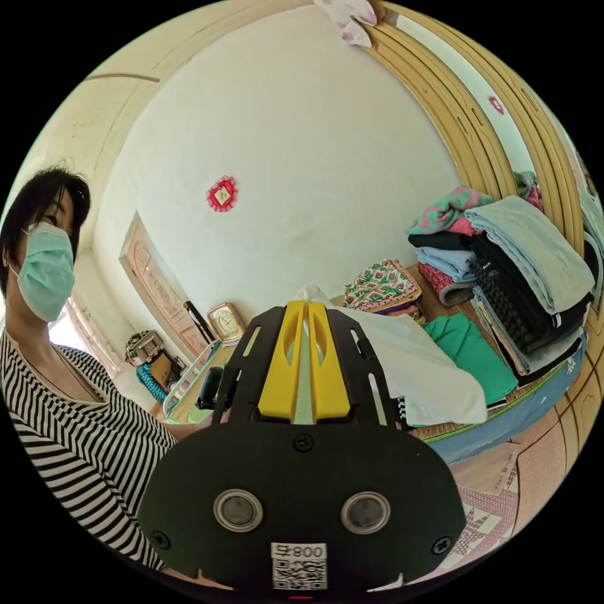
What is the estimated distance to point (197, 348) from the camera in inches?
86.30

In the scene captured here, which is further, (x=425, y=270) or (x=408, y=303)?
(x=425, y=270)

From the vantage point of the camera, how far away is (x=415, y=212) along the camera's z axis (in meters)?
0.81

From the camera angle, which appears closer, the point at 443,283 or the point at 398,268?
the point at 443,283

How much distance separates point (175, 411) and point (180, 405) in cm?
6.2

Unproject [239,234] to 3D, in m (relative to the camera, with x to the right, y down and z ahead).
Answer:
(-0.457, -0.505, 1.156)

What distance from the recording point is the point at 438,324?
48.8cm

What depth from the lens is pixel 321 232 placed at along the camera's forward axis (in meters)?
1.02

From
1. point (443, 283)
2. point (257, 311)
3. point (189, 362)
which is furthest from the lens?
point (189, 362)

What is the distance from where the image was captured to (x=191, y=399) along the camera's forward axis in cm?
103.0

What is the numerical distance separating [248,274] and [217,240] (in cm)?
37.5

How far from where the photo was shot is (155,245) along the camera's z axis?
4.542ft

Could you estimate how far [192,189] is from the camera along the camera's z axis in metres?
1.02

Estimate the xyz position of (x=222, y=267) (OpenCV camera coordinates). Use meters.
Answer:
(-0.660, -0.309, 1.333)

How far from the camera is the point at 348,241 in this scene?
39.84 inches

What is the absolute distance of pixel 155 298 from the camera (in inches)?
76.16

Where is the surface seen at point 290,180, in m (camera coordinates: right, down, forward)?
(-0.072, -0.744, 0.892)

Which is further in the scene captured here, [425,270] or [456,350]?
[425,270]

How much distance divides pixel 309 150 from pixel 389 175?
471mm

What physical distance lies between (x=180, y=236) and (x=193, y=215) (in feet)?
0.90

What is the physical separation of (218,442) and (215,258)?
59.02 inches

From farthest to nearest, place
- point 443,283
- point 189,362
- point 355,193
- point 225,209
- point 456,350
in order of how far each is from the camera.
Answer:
point 189,362 → point 225,209 → point 355,193 → point 443,283 → point 456,350

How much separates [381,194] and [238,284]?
1.21 meters
